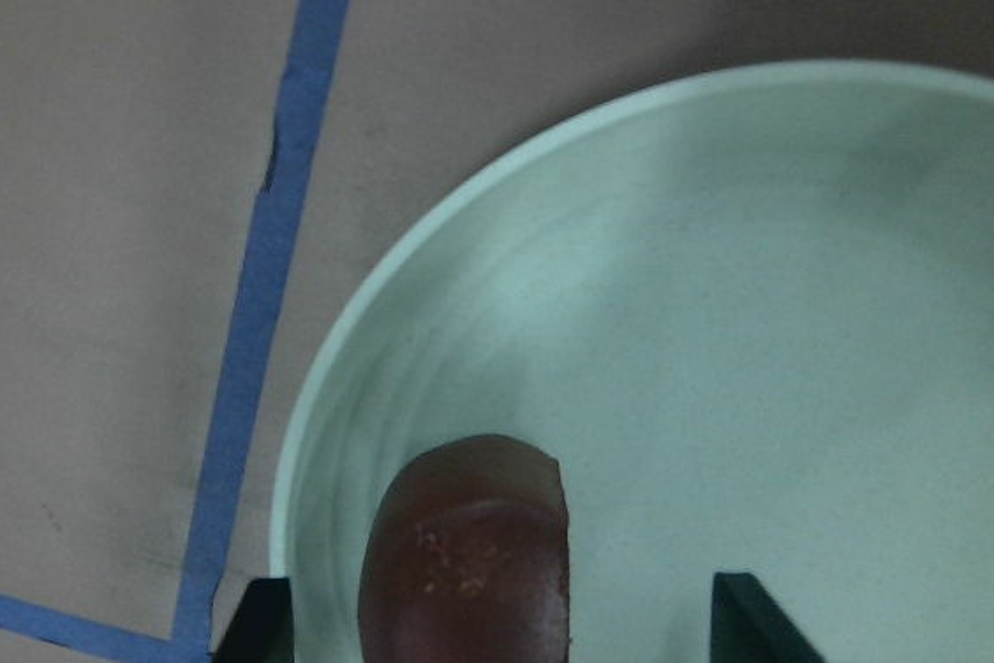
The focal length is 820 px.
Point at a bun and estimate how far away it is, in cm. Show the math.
Position in the image: (466, 584)
Opposite edges: (360, 584), (568, 584)
Size in pixels = 568 - 360 = 208 px
Physical size: about 4.0 cm
Depth = focal length * physical size / size in pixels = 820 * 4.0 / 208 = 15.8 cm
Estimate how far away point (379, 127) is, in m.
0.168
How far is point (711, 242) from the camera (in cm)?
16.3
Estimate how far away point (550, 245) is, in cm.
16.3
